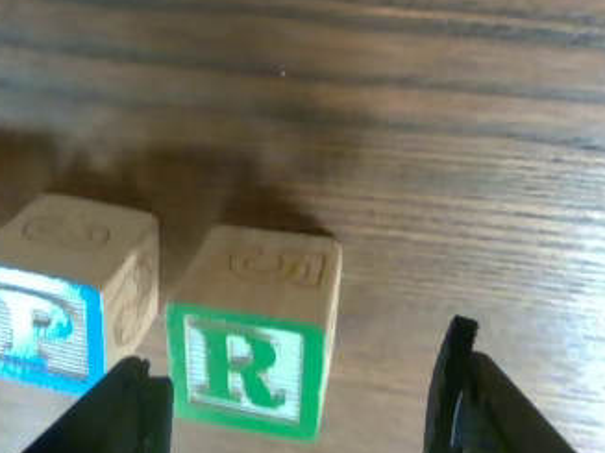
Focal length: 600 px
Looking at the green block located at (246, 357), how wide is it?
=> Around 3.0 cm across.
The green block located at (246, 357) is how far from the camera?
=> I'd estimate 11.2 cm.
